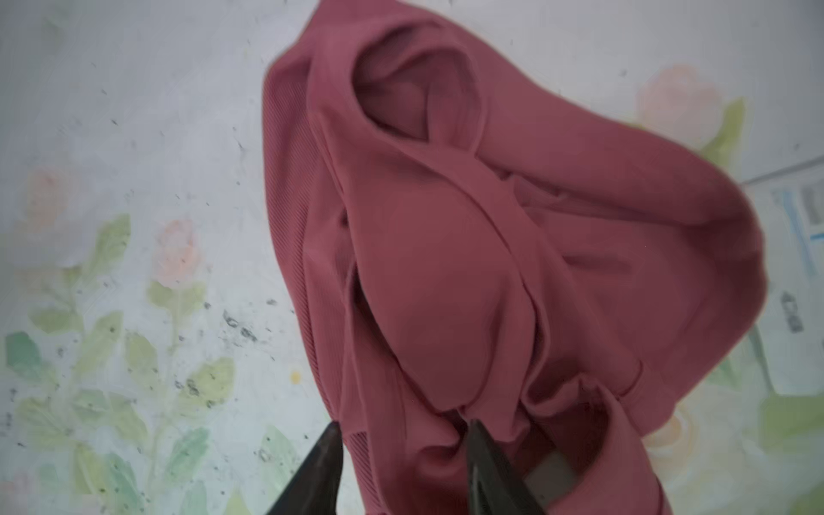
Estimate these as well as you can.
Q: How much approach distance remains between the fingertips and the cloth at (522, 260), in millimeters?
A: around 62 millimeters
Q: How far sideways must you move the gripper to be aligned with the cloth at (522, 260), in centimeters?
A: right by 5.8 centimeters
